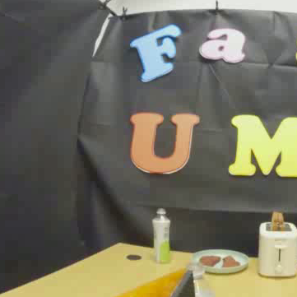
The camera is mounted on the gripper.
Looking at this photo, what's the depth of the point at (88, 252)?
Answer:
46.5 in.
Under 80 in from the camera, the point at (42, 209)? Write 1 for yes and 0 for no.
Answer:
1
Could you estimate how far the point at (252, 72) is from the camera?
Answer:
43.1 in.
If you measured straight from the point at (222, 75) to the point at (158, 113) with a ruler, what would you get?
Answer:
13.9 in.
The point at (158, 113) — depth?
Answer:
47.9 in.
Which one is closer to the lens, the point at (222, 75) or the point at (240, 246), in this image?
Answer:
The point at (240, 246).
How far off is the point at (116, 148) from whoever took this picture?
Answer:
48.2 in.
